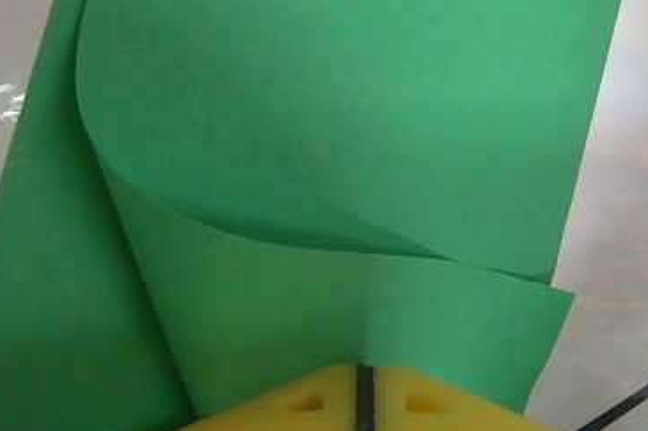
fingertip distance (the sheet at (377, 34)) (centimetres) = 4.8
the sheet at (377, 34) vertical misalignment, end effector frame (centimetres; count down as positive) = -4.5
